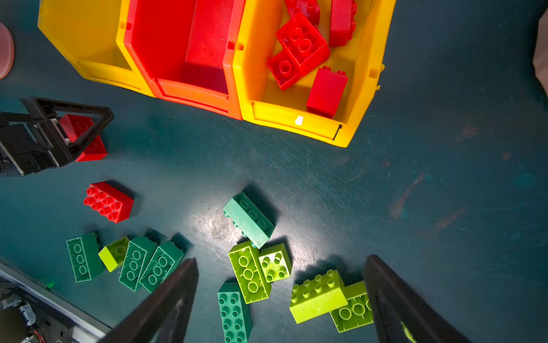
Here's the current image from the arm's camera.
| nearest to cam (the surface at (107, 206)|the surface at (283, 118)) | surface at (283, 118) |
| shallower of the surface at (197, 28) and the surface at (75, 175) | surface at (197, 28) |
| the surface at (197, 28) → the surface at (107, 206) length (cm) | 26.9 |
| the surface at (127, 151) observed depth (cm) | 29.4 |
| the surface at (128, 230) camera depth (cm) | 30.3 |
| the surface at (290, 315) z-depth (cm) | 25.7 |
